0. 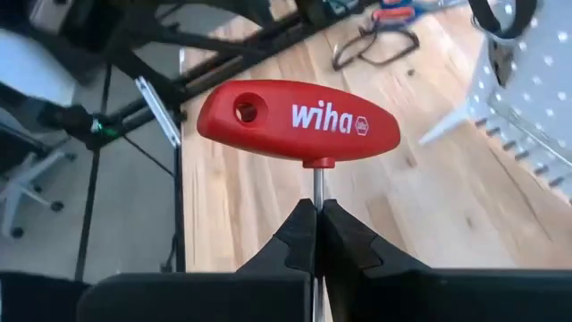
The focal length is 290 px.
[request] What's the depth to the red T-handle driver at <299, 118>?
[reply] about 8.5 centimeters
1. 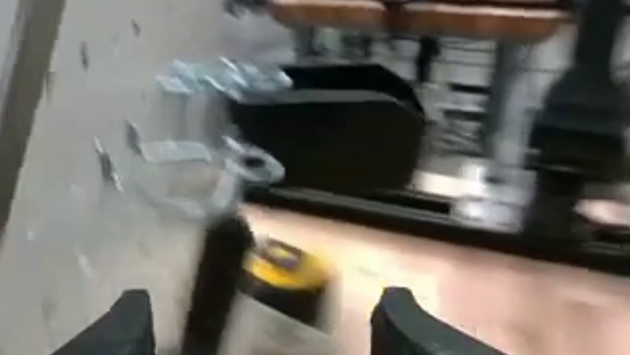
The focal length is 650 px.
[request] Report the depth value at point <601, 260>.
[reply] about 65.9 centimeters
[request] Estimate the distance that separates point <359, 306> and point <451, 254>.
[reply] about 14.1 centimeters
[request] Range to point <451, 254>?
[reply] about 67.2 centimeters
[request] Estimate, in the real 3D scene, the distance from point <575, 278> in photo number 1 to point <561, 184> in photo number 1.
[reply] about 8.9 centimeters
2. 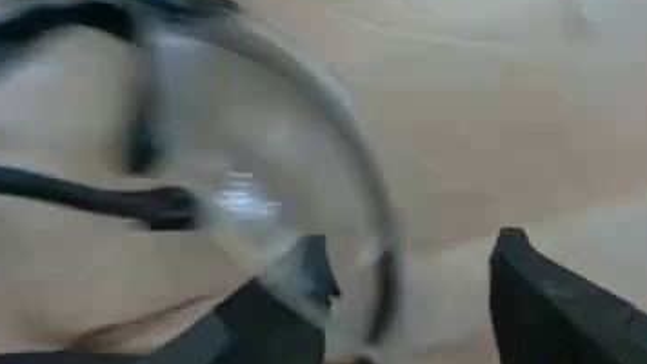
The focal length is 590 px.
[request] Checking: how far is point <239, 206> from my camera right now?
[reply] about 12.2 centimeters
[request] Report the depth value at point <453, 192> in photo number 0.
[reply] about 37.4 centimeters
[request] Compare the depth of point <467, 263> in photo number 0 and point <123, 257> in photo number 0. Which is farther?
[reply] point <123, 257> in photo number 0
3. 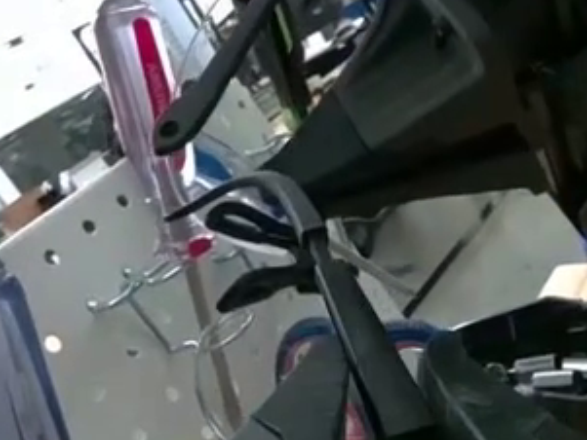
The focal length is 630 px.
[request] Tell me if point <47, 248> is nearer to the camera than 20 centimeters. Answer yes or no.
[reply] no
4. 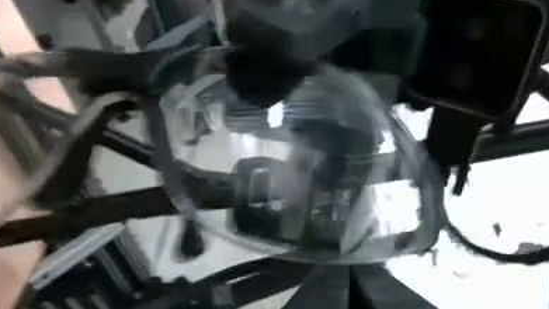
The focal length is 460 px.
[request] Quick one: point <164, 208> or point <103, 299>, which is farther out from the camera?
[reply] point <103, 299>
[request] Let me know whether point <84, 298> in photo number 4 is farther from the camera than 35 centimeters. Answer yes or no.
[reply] yes
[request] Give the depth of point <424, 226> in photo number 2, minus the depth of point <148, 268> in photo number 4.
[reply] -72.0 centimeters
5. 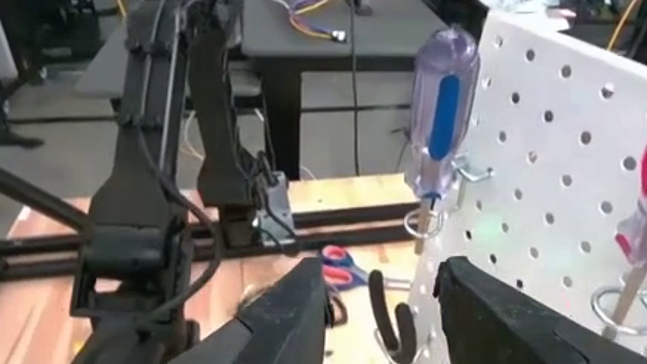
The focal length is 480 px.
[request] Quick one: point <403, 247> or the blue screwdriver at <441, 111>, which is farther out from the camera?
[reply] point <403, 247>
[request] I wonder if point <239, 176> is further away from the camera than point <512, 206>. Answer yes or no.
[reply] yes
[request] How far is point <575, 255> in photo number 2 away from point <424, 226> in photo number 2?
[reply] about 3.7 centimeters
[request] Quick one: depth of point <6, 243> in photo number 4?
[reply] about 55.9 centimeters
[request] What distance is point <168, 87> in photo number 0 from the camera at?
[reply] about 63.4 centimeters
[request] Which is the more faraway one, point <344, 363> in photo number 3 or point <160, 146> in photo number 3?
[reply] point <160, 146> in photo number 3
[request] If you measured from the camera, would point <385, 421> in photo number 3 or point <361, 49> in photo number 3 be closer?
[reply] point <385, 421> in photo number 3
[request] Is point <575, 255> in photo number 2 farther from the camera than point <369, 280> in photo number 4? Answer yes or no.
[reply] yes
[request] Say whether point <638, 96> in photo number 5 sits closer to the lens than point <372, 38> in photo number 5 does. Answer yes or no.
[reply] yes
